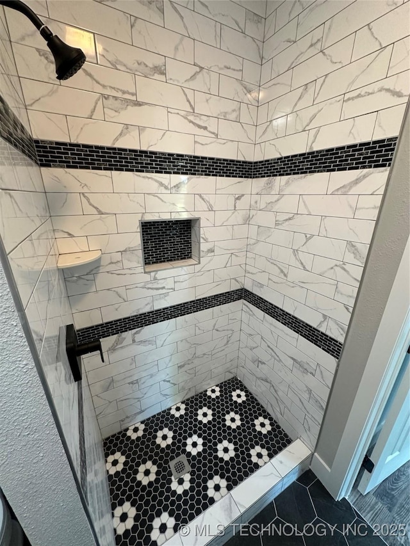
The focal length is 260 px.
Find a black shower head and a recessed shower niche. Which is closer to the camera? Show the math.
Black shower head: at (65, 57), depth ≈ 68.7 cm
Recessed shower niche: at (170, 243), depth ≈ 147.3 cm
Depths: 68.7 < 147.3
Closer to the camera: black shower head
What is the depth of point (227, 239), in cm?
154.0
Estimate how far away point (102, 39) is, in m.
0.99
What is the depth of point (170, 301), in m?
1.47
